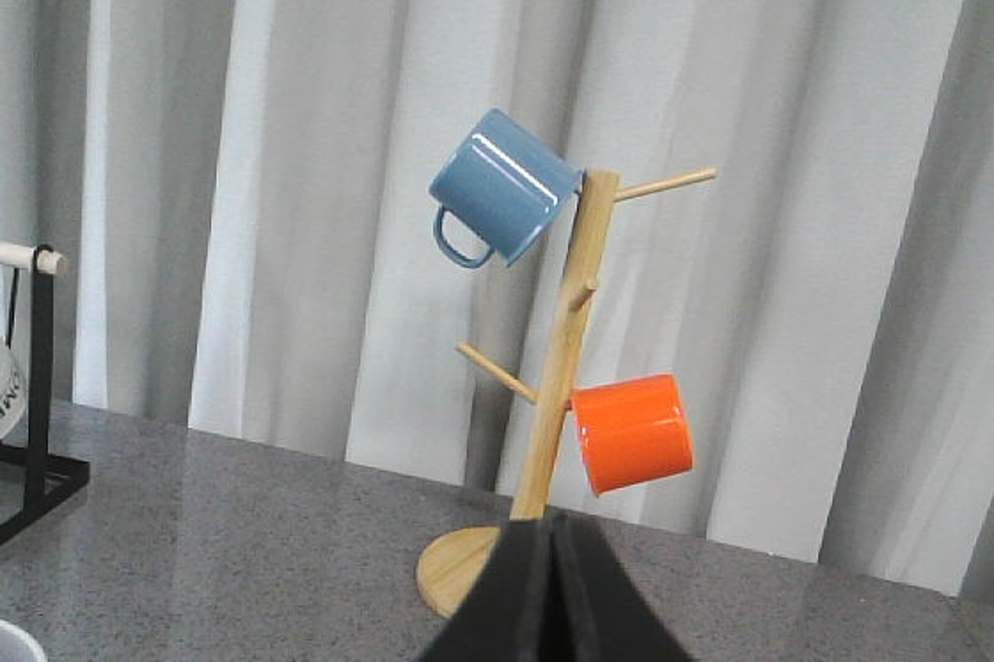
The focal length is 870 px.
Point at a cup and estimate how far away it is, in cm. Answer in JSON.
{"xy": [501, 183], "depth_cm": 49.4}
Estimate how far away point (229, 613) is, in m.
0.52
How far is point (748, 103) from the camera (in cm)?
66.0
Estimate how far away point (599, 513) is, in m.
0.74
